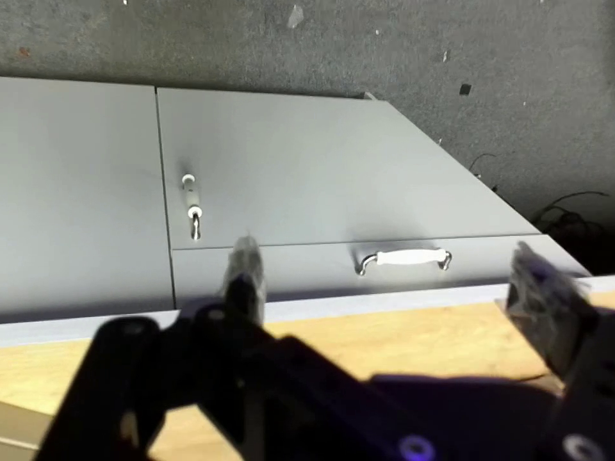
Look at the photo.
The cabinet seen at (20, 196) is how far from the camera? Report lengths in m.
0.543
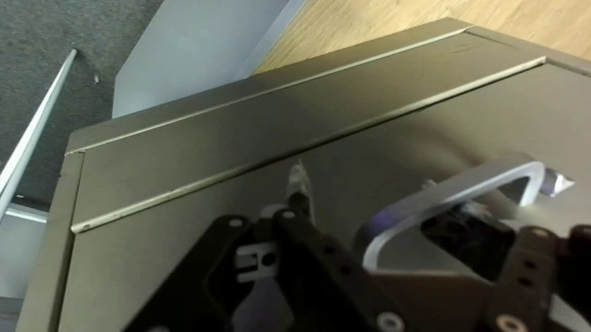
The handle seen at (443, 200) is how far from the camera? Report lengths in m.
0.133
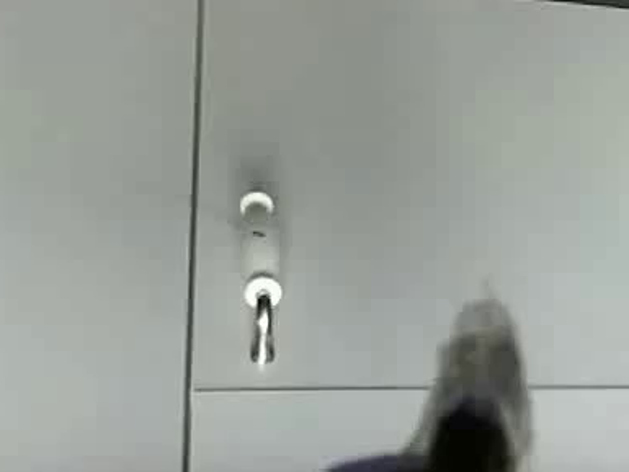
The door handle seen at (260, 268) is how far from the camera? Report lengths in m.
0.591
